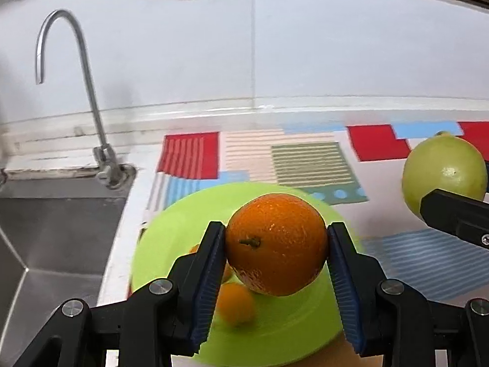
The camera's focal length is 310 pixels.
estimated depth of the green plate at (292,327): 0.219 metres
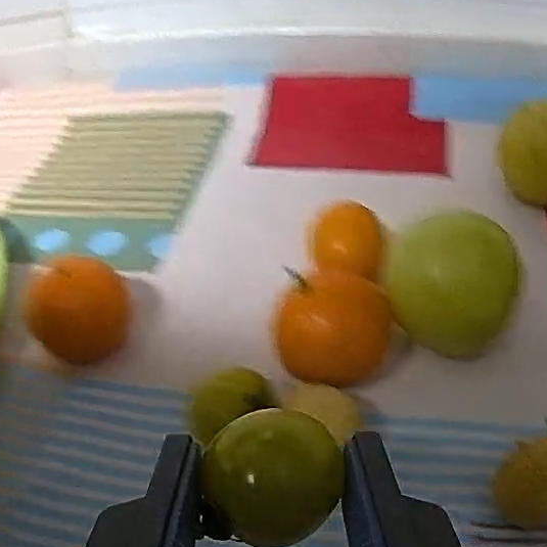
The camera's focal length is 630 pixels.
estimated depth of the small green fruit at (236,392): 0.189 metres
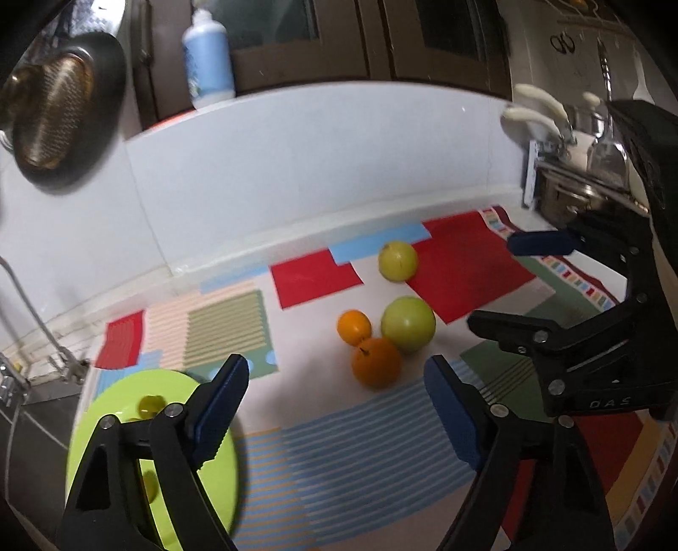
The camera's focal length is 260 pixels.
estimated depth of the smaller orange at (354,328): 0.234 metres
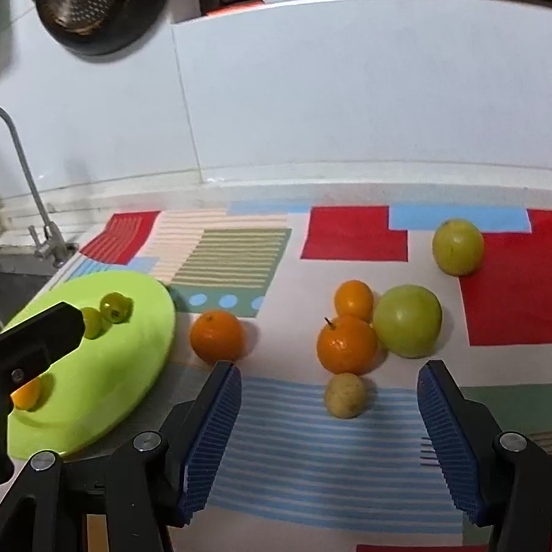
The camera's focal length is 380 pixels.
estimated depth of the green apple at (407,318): 0.240 metres
